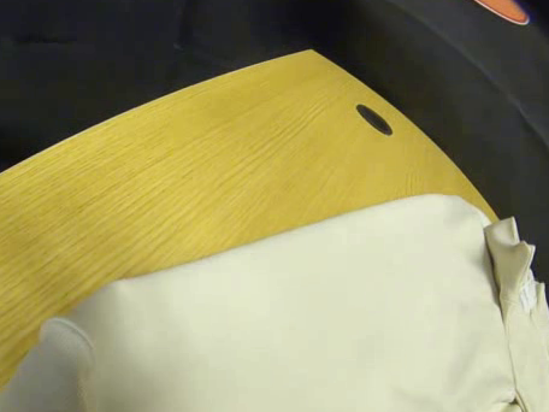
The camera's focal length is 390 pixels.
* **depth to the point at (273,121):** 344 mm
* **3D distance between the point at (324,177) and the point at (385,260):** 87 mm
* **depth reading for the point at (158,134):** 249 mm
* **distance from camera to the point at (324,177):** 319 mm
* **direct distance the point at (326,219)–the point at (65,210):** 176 mm
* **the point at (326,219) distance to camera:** 278 mm
